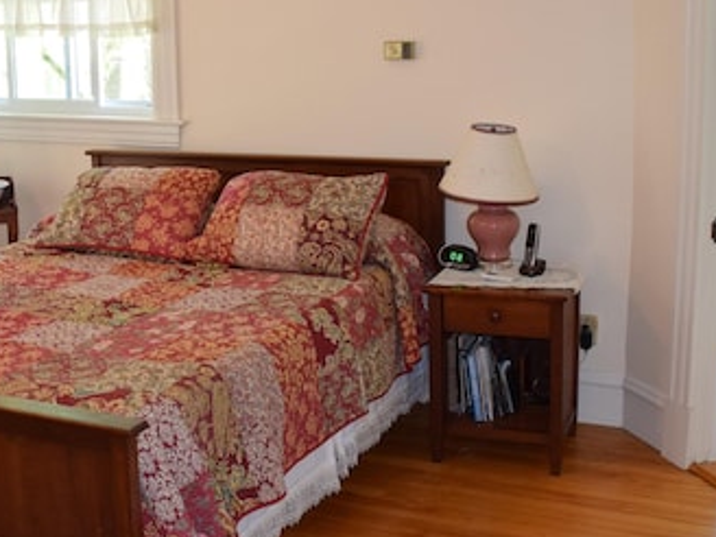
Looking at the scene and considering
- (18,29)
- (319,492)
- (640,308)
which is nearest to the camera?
(319,492)

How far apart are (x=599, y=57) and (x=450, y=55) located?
539 mm

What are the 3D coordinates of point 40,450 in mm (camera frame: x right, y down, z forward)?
(-709, 406, 2376)

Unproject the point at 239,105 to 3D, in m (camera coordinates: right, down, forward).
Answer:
(-0.49, -0.67, 4.36)

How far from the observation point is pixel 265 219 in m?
3.77

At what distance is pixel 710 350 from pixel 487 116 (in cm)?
114

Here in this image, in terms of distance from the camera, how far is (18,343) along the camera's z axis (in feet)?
9.62

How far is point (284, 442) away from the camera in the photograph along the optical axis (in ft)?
9.58

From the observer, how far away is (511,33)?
152 inches

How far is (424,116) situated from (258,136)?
2.36 feet

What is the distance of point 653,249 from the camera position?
12.2 feet

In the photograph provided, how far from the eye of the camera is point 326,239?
364cm

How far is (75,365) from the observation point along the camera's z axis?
275 cm

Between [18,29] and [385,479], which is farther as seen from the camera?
[18,29]

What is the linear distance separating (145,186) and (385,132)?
0.94 metres

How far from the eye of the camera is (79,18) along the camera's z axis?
4512 millimetres

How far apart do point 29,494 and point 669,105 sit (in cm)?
234

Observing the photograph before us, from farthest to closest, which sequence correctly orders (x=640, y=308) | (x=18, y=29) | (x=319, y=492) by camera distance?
(x=18, y=29) > (x=640, y=308) > (x=319, y=492)

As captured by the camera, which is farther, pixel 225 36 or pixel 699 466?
pixel 225 36

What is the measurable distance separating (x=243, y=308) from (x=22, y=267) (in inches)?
40.9

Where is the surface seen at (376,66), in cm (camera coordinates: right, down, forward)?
(7, -77, 409)

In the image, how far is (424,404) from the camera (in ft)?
13.8

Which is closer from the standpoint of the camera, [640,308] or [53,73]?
[640,308]
